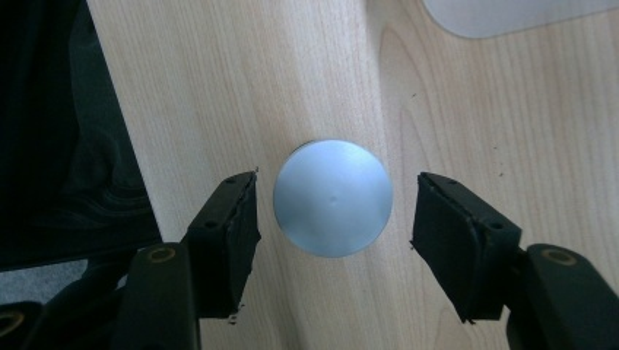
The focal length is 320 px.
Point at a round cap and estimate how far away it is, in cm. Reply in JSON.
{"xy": [333, 191], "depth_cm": 10.8}
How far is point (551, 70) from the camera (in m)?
0.15
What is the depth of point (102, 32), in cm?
14.7
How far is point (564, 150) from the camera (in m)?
0.16
